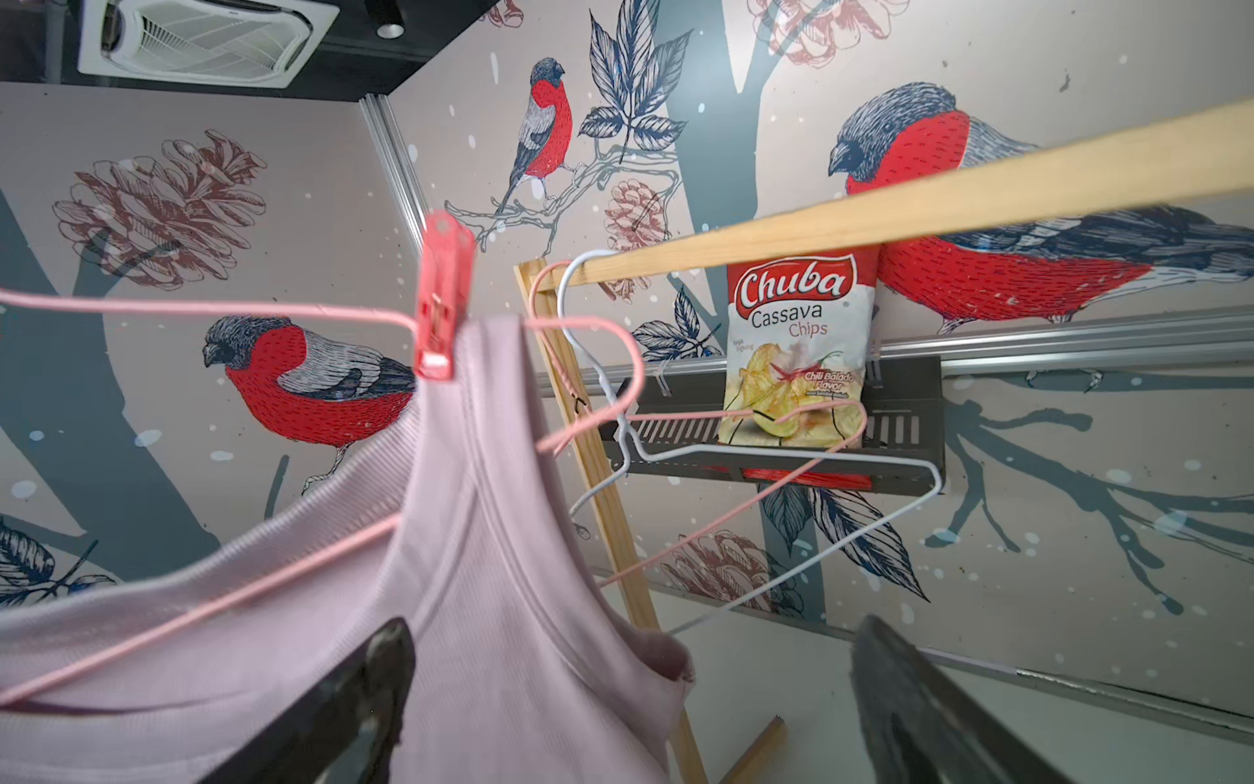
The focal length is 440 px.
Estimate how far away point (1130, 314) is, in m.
0.41
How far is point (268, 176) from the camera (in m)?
0.67
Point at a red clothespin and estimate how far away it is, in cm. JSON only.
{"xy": [437, 300], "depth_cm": 16.5}
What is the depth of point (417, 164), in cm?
81.4
